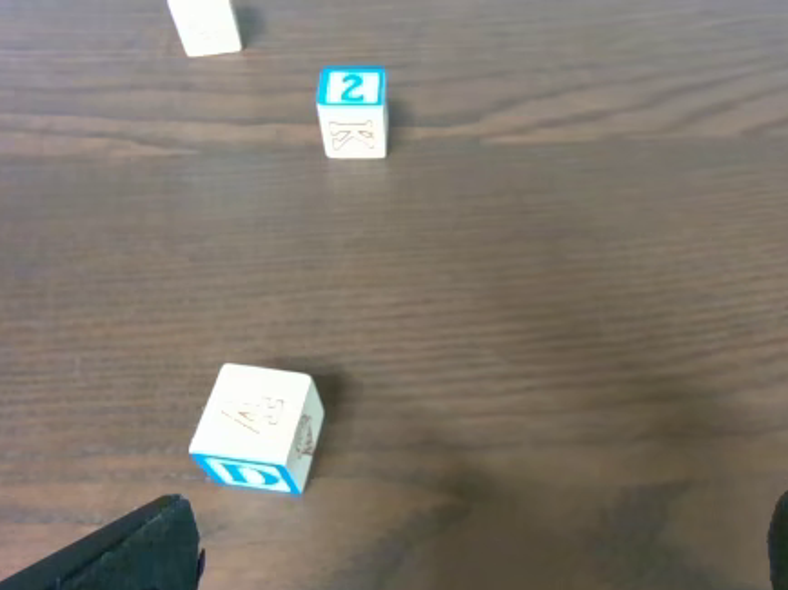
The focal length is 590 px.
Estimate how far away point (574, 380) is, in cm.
22.6
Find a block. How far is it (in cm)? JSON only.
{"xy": [258, 427], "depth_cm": 17.6}
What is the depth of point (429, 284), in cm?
24.8
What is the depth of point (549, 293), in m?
0.249
